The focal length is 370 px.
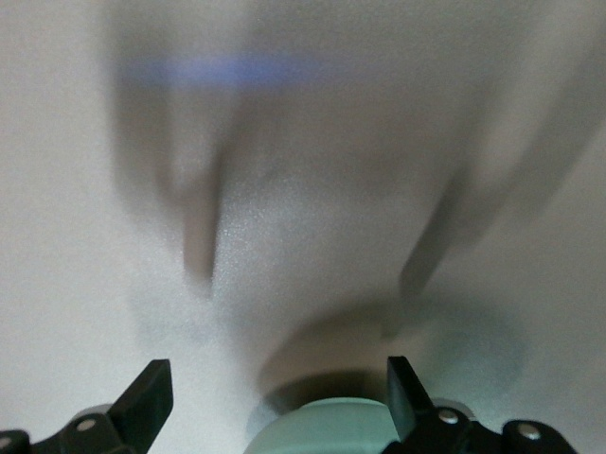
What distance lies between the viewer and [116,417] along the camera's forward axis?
11.2 centimetres

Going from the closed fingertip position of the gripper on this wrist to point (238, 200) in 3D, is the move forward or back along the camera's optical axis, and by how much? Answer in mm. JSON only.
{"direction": "back", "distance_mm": 35}

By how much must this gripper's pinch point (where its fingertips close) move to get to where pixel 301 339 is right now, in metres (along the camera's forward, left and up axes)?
(0.008, -0.009, 0.008)

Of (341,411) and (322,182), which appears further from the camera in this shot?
(341,411)

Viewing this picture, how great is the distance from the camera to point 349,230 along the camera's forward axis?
0.447 feet

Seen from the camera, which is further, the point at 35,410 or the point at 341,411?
the point at 35,410

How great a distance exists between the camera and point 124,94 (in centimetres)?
10.7

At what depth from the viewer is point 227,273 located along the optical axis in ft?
0.49

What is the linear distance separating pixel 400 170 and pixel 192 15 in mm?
76

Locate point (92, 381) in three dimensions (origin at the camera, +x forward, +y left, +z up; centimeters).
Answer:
(19.1, 11.2, -8.1)

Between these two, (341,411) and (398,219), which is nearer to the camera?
(398,219)

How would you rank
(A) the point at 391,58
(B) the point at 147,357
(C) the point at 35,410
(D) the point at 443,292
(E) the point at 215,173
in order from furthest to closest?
(C) the point at 35,410 > (B) the point at 147,357 > (D) the point at 443,292 > (E) the point at 215,173 > (A) the point at 391,58

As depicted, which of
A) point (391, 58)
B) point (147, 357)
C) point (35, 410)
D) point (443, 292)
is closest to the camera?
point (391, 58)

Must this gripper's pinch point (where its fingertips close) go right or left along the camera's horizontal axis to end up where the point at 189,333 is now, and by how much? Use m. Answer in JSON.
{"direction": "left", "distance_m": 0.043}

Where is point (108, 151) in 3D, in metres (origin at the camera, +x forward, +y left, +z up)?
(0.117, 0.064, 0.025)

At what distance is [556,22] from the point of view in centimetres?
9.7

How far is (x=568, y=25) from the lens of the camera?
9.7 cm

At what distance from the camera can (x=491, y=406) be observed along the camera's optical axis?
0.672 feet

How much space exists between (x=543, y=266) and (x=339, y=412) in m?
0.11

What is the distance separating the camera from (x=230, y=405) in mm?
204

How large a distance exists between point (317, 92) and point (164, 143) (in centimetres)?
5.1

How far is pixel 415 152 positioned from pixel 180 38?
77 mm

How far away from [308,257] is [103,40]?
95 millimetres

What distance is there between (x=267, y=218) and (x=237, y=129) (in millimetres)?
34

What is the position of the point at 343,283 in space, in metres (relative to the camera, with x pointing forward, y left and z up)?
(0.151, -0.016, -0.023)

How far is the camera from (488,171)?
12.2 centimetres

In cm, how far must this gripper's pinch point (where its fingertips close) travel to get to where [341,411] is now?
3.7
